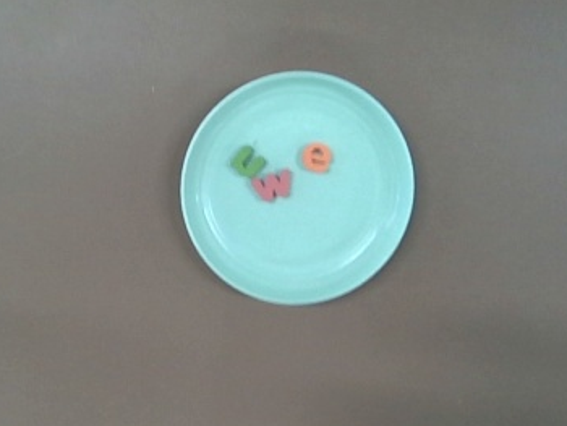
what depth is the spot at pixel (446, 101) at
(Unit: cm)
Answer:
Around 56.5 cm
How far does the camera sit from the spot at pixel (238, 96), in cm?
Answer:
Around 53.9 cm
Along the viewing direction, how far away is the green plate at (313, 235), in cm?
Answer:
Around 57.4 cm
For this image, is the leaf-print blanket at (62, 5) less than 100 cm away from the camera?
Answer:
Not in view
